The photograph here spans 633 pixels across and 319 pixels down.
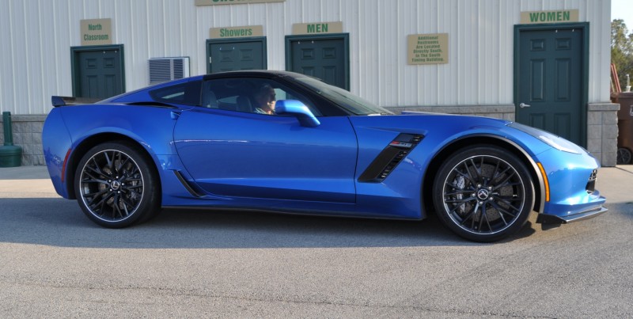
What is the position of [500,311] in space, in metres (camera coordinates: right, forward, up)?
(0.94, 3.14, -0.78)

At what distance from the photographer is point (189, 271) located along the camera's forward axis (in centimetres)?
397

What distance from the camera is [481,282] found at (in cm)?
363

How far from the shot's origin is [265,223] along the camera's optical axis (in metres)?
5.50

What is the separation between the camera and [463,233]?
4555 mm

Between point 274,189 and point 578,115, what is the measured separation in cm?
754

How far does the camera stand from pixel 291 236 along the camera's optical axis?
16.3 feet

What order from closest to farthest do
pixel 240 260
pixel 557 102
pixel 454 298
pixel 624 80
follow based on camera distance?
pixel 454 298
pixel 240 260
pixel 557 102
pixel 624 80

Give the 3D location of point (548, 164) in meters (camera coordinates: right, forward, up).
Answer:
(1.66, 4.38, -0.03)

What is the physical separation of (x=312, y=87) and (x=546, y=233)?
2.21m

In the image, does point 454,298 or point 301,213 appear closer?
point 454,298

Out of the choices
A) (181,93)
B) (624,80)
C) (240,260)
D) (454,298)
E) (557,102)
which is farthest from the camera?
(624,80)

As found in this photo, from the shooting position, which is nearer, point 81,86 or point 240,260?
point 240,260

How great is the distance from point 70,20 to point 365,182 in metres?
9.35

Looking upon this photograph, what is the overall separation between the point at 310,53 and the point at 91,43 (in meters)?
4.30

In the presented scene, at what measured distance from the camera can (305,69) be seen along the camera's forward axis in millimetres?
11328

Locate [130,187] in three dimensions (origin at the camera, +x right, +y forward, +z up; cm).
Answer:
(-160, 526, -24)

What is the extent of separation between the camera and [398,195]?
457cm

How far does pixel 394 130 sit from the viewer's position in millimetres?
4633

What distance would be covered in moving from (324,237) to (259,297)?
1.49 meters

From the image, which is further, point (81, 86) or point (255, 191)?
point (81, 86)

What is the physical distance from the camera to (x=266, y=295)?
11.4 ft

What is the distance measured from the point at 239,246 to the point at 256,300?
129cm
